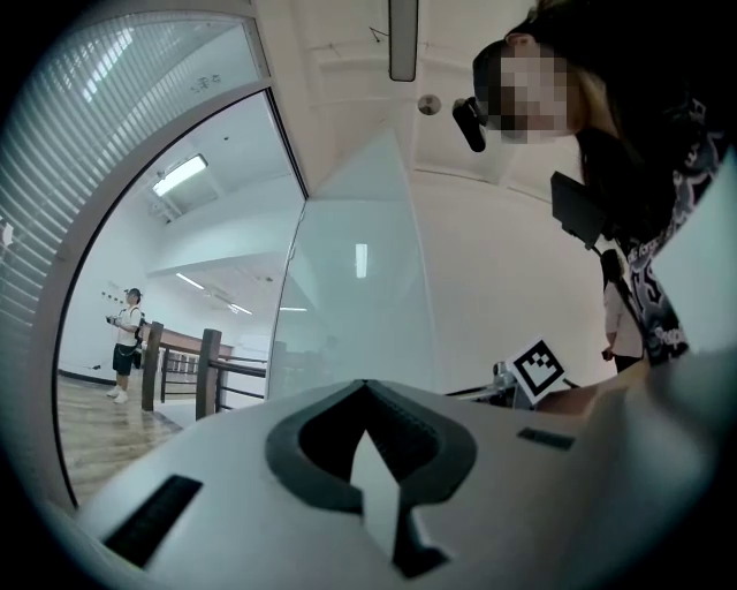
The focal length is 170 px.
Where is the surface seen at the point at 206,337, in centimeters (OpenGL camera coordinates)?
(-161.3, -41.6, -135.6)

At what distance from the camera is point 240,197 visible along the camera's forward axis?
2177 mm

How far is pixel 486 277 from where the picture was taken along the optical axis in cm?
130.2

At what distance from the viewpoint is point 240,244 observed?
1.822 meters

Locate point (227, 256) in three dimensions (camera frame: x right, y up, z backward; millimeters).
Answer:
(-1709, 484, -1767)

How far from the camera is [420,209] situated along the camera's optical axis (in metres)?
1.687

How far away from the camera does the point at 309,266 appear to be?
1.074 m

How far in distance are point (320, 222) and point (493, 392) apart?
134.5 centimetres

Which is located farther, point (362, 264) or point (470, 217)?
point (470, 217)

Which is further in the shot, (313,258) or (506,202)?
(506,202)

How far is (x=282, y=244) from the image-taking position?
1796 millimetres

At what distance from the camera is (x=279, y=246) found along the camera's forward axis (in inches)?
70.55

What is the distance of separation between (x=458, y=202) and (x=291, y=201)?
6.935 ft

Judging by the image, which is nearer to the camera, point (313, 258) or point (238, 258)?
point (313, 258)

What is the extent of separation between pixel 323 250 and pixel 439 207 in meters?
1.398

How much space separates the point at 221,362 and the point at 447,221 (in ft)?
8.575

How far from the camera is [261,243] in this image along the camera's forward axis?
71.34 inches

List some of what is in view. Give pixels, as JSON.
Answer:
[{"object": "door", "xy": [357, 312]}]
